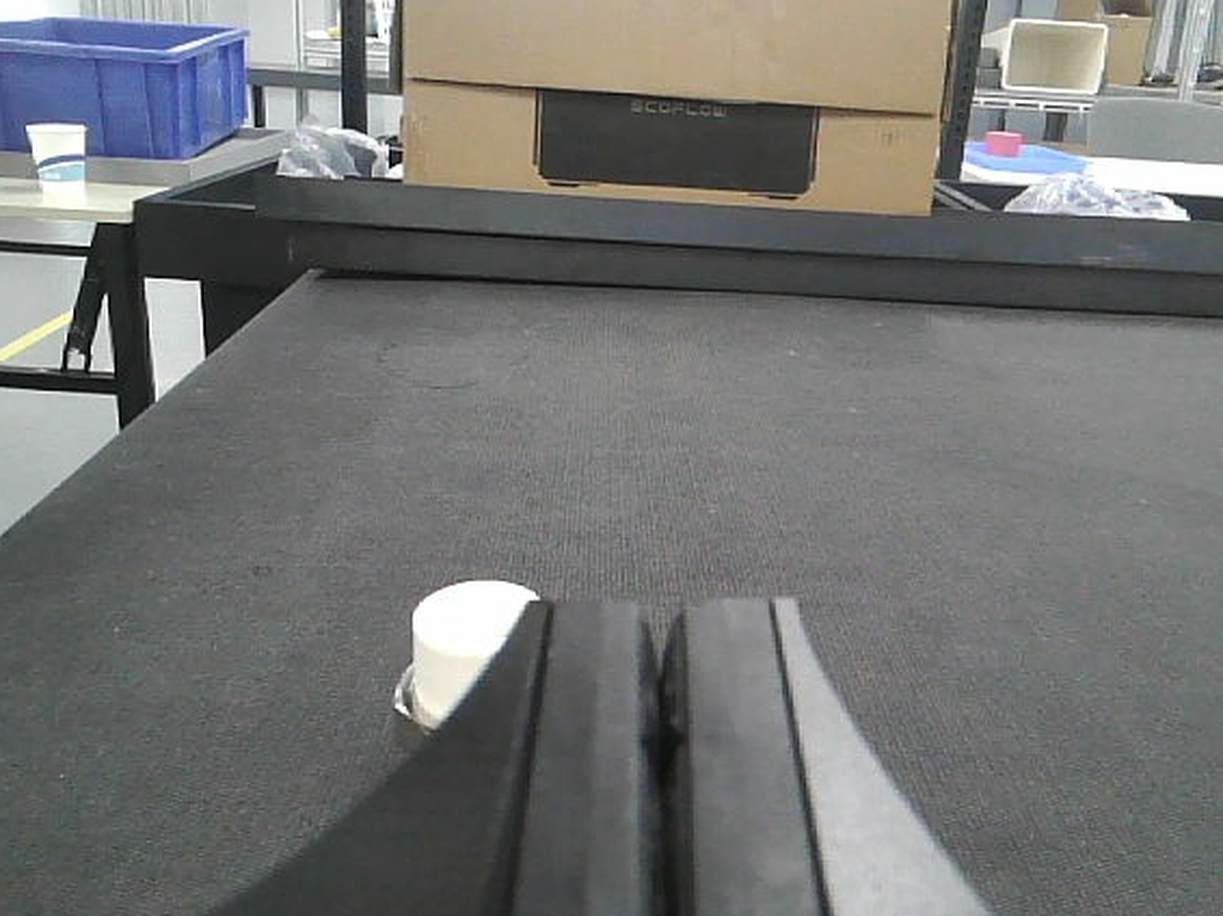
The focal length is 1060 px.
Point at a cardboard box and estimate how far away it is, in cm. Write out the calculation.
Pixel: (670, 24)
Edges: (395, 49), (943, 88)
Apparent size = √((943 − 395)² + (88 − 49)²) = 549 px
True size ≈ 45.6 cm
Distance from the camera = focal length × true size ÷ apparent size = 1060 × 45.6 ÷ 549 = 88.0 cm
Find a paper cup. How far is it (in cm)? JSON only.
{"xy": [59, 147], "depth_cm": 124.0}
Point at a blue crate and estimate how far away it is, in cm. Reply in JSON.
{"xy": [111, 76], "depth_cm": 127.4}
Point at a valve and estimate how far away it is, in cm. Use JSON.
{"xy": [474, 640], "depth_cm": 30.9}
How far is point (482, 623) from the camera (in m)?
0.305
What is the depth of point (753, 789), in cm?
7.8
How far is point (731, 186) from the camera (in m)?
0.884
